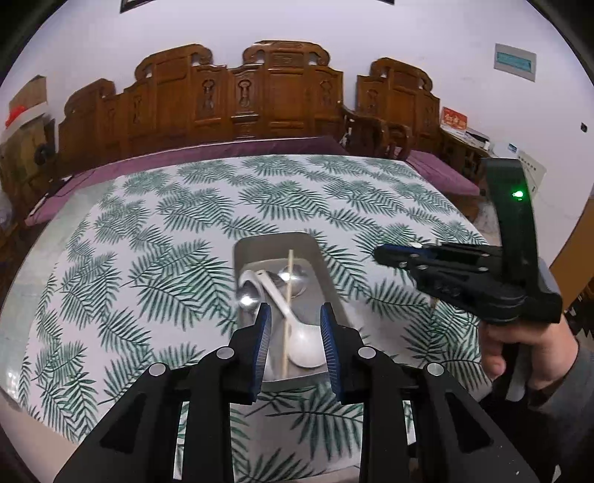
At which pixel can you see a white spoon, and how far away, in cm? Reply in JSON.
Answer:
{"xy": [297, 334], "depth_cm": 26.8}

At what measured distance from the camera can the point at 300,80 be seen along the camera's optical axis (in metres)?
1.09

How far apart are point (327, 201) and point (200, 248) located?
0.988ft

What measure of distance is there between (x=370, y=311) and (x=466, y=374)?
0.617 feet

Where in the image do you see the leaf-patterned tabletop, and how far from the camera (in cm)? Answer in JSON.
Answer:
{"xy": [155, 238], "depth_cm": 39.7}

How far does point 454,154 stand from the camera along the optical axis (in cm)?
120.6

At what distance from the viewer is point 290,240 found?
0.35 meters

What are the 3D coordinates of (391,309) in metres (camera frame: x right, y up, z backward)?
(0.144, -0.085, -0.317)

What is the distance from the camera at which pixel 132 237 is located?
395 mm

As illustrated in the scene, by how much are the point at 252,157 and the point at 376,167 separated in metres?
0.42

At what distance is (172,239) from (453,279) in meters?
0.44

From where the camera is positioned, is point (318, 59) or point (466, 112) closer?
point (318, 59)

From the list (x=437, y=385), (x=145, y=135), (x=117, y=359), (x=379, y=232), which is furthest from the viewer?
(x=145, y=135)

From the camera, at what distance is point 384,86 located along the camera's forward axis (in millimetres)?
1142

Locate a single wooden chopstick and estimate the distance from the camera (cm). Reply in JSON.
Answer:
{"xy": [289, 281], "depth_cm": 32.0}

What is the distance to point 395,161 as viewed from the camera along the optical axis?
801 mm

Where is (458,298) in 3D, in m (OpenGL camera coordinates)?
(0.107, -0.030, -0.121)

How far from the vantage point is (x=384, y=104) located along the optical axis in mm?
1213

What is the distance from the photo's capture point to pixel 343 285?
0.35 meters

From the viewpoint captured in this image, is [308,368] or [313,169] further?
[313,169]
